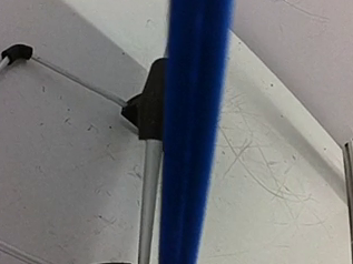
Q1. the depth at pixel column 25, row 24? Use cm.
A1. About 29 cm.

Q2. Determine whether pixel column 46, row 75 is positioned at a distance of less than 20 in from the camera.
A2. yes

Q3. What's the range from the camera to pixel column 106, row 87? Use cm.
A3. That's 32 cm.

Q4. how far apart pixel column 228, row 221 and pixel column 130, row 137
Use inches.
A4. That's roughly 4 in.

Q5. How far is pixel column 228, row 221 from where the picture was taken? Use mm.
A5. Depth: 309 mm.

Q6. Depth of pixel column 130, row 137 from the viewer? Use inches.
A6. Depth: 12 in.

